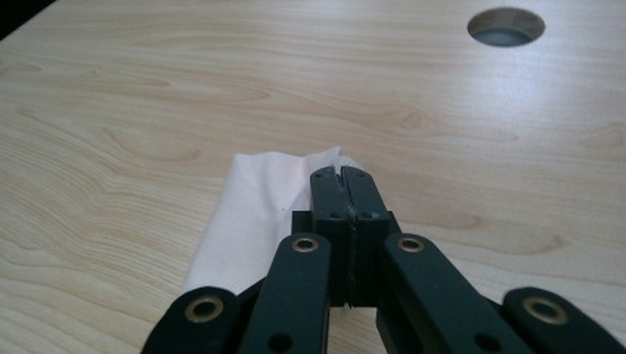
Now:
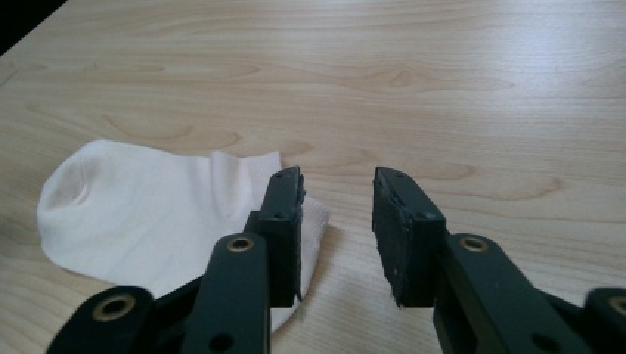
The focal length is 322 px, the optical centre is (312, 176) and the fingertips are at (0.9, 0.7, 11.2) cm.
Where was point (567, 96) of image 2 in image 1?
[567, 154]
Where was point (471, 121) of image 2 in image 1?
[479, 171]
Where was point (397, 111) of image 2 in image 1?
[408, 154]
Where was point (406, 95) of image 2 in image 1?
[416, 138]
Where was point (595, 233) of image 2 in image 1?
[593, 293]
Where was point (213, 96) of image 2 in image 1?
[221, 119]
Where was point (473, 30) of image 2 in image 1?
[479, 77]
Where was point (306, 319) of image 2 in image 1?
out of view
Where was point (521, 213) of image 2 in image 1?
[525, 268]
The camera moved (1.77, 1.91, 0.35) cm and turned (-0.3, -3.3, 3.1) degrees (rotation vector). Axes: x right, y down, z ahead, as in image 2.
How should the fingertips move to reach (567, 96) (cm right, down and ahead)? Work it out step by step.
Same point in image 1: (567, 154)
Lens distortion: small
Corrected for the turn = (567, 154) rotated by (0.3, 3.3, -3.1) degrees = (597, 136)
Disparity in y = 136 - 96 = 40 px
Pixels from centre = 136 - 176 = -40 px
Depth = (focal length · move down - pixels from centre · move ahead) / disparity = (322 · 1.91 - (-40) · 0.35) / 40 = (615.02 - (-14)) / 40 = 629.02 / 40 = 15.7 cm
Right of the camera ≈ 12.6 cm
Down from the camera ≈ -4.0 cm
From the fingertips = (right, down, depth) - fingertips = (12.6, -4.0, 15.7) - (0.9, 0.7, 11.2) = (11.7, -4.7, 4.5) cm
Is that point where the fingertips would close? no
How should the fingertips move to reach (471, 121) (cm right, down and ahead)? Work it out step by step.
Same point in image 1: (479, 171)
Lens distortion: small
Corrected for the turn = (479, 171) rotated by (0.3, 3.3, -3.1) degrees = (503, 159)
Disparity in y = 159 - 121 = 38 px
Pixels from centre = 159 - 176 = -17 px
Depth = (focal length · move down - pixels from centre · move ahead) / disparity = (322 · 1.91 - (-17) · 0.35) / 38 = (615.02 - (-5.95)) / 38 = 620.97 / 38 = 16.3 cm
Right of the camera = (x - centre x) · depth / focal length = (471 - 312) · 16.3 / 322 = 8.0 cm
Down from the camera = (y - centre y) · depth / focal length = (121 - 176) · 16.3 / 322 = -2.8 cm
From the fingertips = (right, down, depth) - fingertips = (8.0, -2.8, 16.3) - (0.9, 0.7, 11.2) = (7.1, -3.5, 5.1) cm
Is that point where the fingertips would close? no
